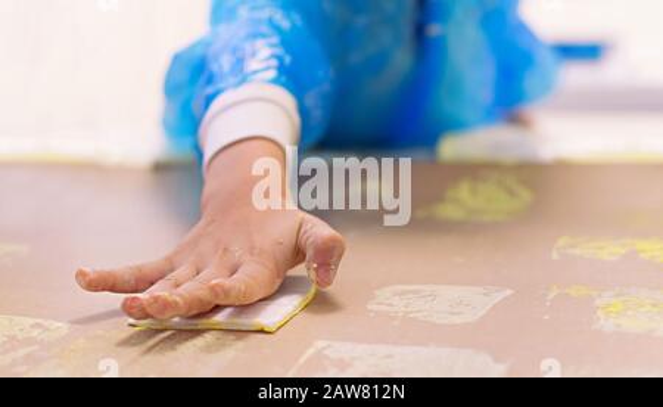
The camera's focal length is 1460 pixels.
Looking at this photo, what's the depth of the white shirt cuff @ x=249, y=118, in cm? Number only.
87.8
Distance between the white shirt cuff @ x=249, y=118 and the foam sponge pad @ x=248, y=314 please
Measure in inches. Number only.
7.0
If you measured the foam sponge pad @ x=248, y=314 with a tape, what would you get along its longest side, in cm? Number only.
9.4
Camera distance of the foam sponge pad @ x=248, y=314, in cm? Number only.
73.6
